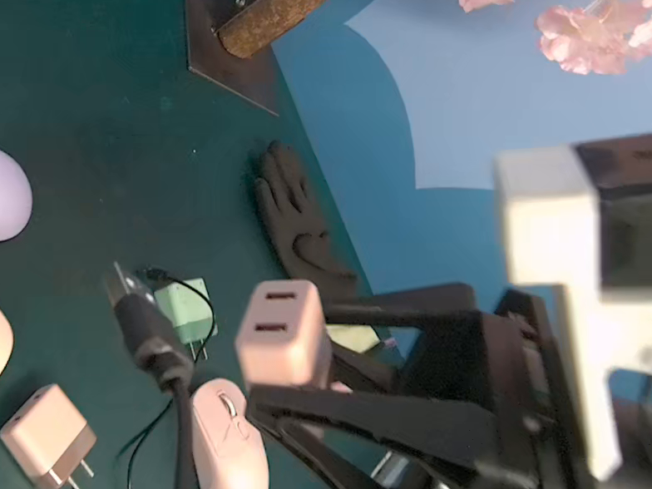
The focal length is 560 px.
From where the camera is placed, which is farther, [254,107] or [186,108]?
[254,107]

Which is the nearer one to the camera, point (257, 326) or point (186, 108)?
point (257, 326)

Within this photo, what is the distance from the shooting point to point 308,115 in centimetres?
75.2

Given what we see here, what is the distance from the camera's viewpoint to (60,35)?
41.5 cm

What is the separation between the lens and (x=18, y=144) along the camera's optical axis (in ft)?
1.180

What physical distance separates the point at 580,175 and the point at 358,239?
1.950ft

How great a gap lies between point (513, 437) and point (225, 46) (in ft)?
1.650

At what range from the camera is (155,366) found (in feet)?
0.327

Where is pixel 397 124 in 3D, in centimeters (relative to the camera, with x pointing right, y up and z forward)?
(7.6, 13.7, 71.5)

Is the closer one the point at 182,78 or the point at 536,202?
the point at 536,202

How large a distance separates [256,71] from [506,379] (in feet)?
1.631

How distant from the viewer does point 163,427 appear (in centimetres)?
40.9

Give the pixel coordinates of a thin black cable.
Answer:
[178,418]

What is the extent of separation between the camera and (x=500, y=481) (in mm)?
197

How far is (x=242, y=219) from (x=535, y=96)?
1.099 ft

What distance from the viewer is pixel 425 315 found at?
0.255 metres

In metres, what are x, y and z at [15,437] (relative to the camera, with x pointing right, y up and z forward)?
(-0.179, -0.105, 0.296)

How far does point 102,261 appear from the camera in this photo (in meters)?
0.399
